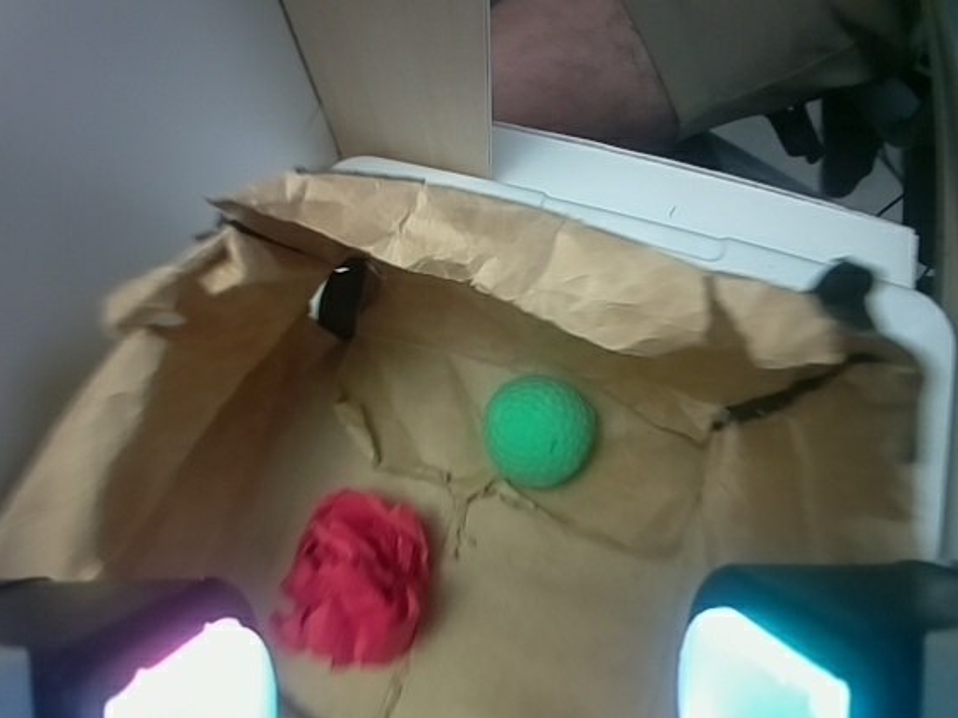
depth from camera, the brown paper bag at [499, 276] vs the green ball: closer
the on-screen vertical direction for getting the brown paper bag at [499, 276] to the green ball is down
